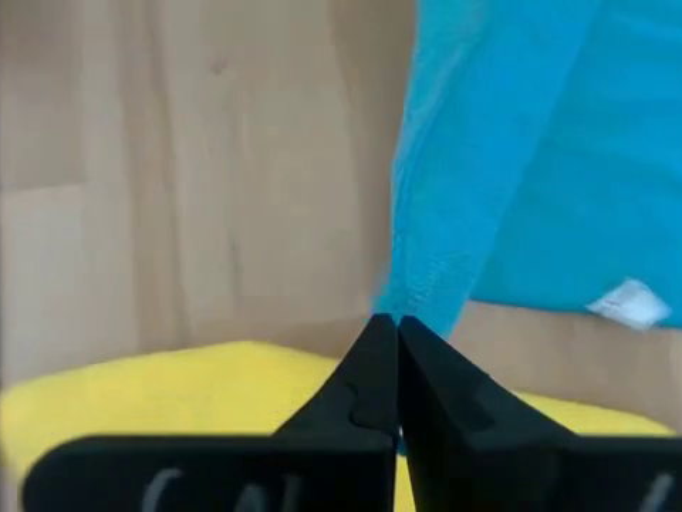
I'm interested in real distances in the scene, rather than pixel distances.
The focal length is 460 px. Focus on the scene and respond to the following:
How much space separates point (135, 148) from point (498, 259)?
7.79 inches

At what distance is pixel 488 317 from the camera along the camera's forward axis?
22.8 cm

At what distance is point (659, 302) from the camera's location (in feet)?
0.737

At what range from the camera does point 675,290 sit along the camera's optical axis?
226 millimetres

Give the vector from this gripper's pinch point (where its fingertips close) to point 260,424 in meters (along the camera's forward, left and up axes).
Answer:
(0.090, 0.048, -0.053)

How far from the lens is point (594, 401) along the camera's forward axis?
22.0cm

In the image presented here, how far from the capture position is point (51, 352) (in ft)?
0.765

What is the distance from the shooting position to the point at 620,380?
221mm

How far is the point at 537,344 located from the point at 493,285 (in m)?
0.036

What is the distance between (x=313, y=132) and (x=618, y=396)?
0.203 metres

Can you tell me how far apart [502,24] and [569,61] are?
0.137ft

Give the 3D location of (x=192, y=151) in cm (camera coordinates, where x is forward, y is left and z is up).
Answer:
(24.8, 7.8, 5.5)

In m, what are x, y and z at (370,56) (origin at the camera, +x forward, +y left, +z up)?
(0.253, -0.016, 0.109)

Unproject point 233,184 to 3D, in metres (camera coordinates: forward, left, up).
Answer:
(0.244, 0.056, 0.037)

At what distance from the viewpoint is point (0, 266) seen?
241mm

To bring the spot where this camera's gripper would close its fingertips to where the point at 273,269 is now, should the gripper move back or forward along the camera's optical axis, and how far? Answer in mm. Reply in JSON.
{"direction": "forward", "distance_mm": 127}

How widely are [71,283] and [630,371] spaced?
0.283m

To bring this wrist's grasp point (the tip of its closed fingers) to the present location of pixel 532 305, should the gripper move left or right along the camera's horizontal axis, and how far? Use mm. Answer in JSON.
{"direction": "right", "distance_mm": 81}

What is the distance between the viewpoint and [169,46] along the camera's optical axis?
0.258m

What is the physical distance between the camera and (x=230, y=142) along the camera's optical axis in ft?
0.813

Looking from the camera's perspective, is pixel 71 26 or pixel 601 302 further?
pixel 71 26

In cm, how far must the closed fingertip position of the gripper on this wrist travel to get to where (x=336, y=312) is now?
12.4

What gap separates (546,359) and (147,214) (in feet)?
0.705
